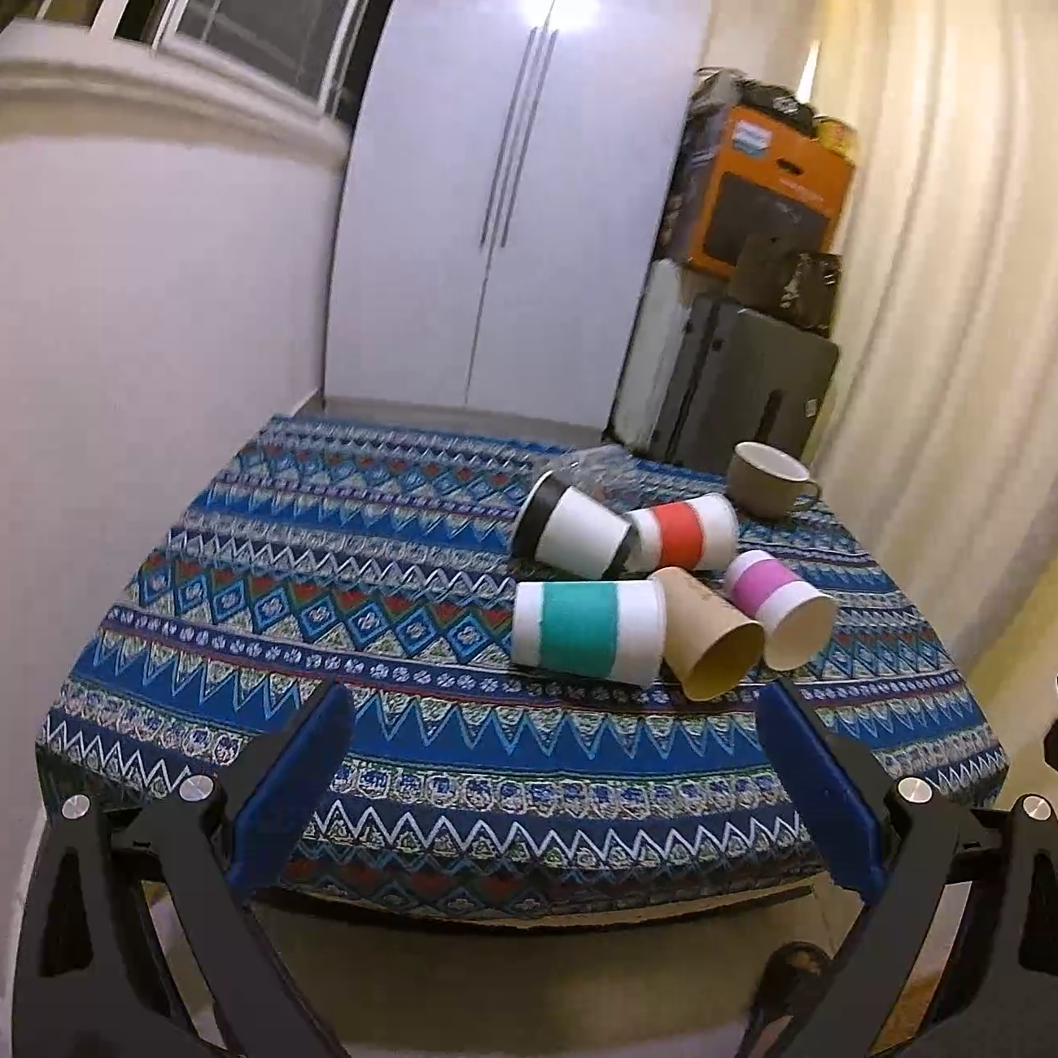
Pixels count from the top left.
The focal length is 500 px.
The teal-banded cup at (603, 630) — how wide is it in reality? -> About 5.9 cm, judging by the image.
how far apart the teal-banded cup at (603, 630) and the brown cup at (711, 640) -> Approximately 6.9 cm.
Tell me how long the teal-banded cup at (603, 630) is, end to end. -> I make the teal-banded cup at (603, 630) about 9.1 cm.
